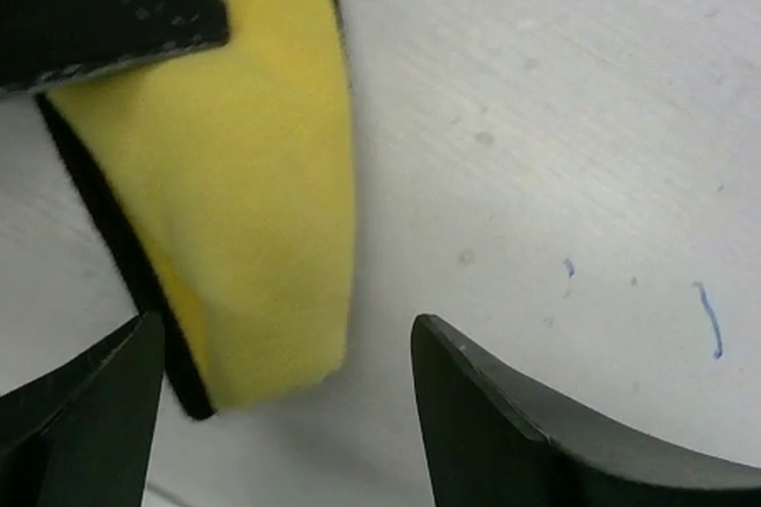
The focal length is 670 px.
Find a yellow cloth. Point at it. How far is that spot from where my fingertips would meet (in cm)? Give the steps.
Where the fingertips would meet: pixel (286, 331), depth ~ 14.9 cm
Yellow cloth: pixel (221, 147), depth ~ 16.9 cm
Ahead = object depth - fingertip depth = 16.9 - 14.9 = 2.0 cm
Right of the fingertips ~ -1.7 cm
Down from the fingertips ~ -4.4 cm
Straight-line distance = sqrt(ahead**2 + right**2 + down**2) = sqrt(2.0**2 + (-1.7)**2 + (-4.4)**2) = 5.1 cm
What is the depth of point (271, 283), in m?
0.173
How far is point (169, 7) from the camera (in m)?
0.164
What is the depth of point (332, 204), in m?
0.177
